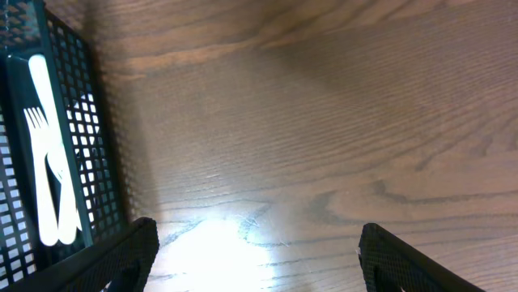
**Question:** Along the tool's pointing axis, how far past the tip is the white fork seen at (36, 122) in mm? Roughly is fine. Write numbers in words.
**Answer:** two hundred eight millimetres

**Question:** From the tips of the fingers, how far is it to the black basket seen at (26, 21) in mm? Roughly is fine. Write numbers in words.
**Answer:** three hundred thirty-two millimetres

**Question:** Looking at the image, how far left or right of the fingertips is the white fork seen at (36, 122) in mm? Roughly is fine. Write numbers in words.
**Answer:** left by two hundred fifty-three millimetres

